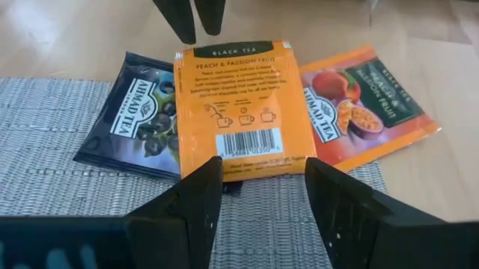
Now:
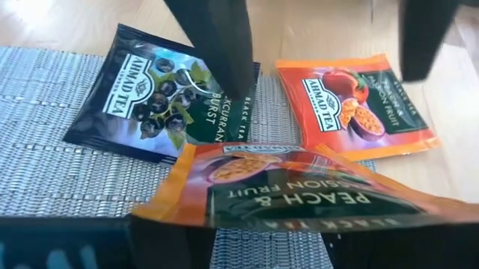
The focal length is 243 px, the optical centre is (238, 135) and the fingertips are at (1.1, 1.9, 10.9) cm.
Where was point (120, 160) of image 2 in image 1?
[125, 180]
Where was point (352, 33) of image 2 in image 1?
[350, 38]
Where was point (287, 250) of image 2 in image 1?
[292, 264]
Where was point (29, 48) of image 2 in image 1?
[40, 78]
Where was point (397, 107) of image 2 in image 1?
[390, 97]
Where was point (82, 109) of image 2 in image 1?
[91, 132]
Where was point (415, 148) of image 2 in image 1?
[416, 136]
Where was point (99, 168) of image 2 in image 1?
[106, 189]
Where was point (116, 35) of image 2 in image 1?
[124, 62]
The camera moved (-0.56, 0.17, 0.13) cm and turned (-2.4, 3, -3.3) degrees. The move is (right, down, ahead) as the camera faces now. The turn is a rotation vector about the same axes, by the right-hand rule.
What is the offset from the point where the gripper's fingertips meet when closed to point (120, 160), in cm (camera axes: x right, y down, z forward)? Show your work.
Match in image 1: (125, 180)
Lens distortion: small
With the camera's turn undone = (125, 180) rotated by (2.4, -3, 3.3) degrees = (108, 164)
Parallax in x = 108 - 120 = -12 px
Pixels from centre = 108 - 238 = -130 px
Depth = (focal length × move right - pixels from centre × move ahead) / parallax = (243 × (-0.56) - (-130) × 0.13) / (-12) = (-136.08 - (-16.9)) / (-12) = -119.18 / (-12) = 9.9 cm
Right of the camera = (x - centre x) × depth / focal length = (120 - 238) × 9.9 / 243 = -4.8 cm
Down from the camera = (y - centre y) × depth / focal length = (160 - 135) × 9.9 / 243 = 1.0 cm
Offset = (right, down, depth) - fingertips = (-4.8, 1.0, 9.9) - (1.1, 1.9, 10.9) = (-5.9, -0.9, -1.0) cm
If I closed now, would that point be between the fingertips? no
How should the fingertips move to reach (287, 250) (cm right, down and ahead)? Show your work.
Match in image 1: (292, 264)
Lens distortion: small
With the camera's turn undone = (292, 264) rotated by (2.4, -3, 3.3) degrees = (271, 253)
Parallax in x = 271 - 287 = -16 px
Pixels from centre = 271 - 238 = 33 px
Depth = (focal length × move right - pixels from centre × move ahead) / parallax = (243 × (-0.56) - 33 × 0.13) / (-16) = (-136.08 - 4.29) / (-16) = -140.37 / (-16) = 8.8 cm
Right of the camera = (x - centre x) × depth / focal length = (287 - 238) × 8.8 / 243 = 1.8 cm
Down from the camera = (y - centre y) × depth / focal length = (250 - 135) × 8.8 / 243 = 4.2 cm
Offset = (right, down, depth) - fingertips = (1.8, 4.2, 8.8) - (1.1, 1.9, 10.9) = (0.7, 2.3, -2.1) cm
If I closed now, would that point be between the fingertips? maybe
